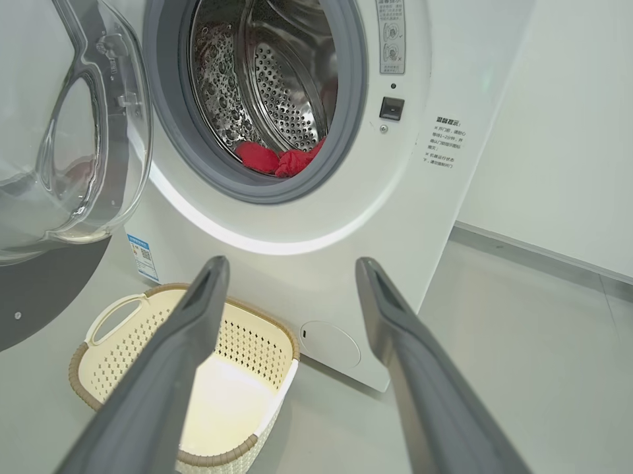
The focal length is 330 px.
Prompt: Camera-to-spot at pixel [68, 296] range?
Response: ~33.2 centimetres

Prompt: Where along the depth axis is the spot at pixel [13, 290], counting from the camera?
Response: ~25.7 centimetres

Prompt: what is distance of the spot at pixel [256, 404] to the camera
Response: ~49.7 centimetres

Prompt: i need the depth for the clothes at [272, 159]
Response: ~50.4 centimetres

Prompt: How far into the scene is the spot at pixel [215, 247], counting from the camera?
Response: ~51.7 centimetres

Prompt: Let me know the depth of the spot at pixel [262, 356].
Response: ~52.3 centimetres

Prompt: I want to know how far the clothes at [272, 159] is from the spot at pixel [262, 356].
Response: ~31.9 centimetres

